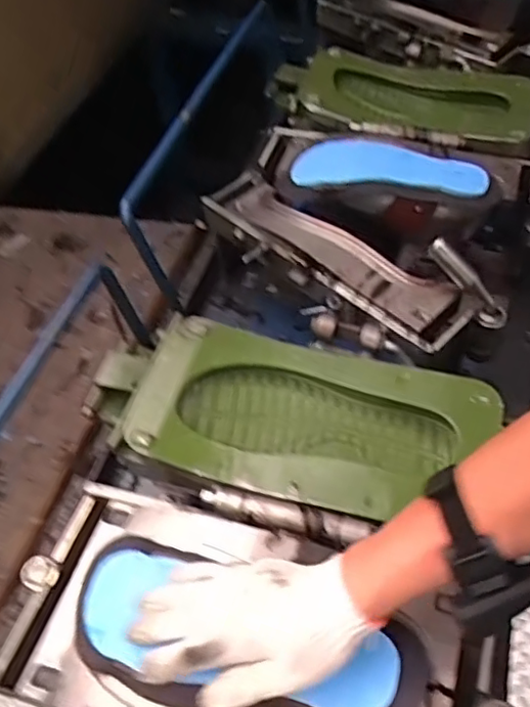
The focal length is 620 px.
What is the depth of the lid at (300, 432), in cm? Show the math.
Endpoints: (96, 376), (461, 458)
Physical size ≈ 36.4 cm
Size in the image = √((461 − 96)² + (458 − 376)²) = 374 px
Distance from the camera = focal length × physical size / size in the image = 620 × 36.4 / 374 = 60.3 cm
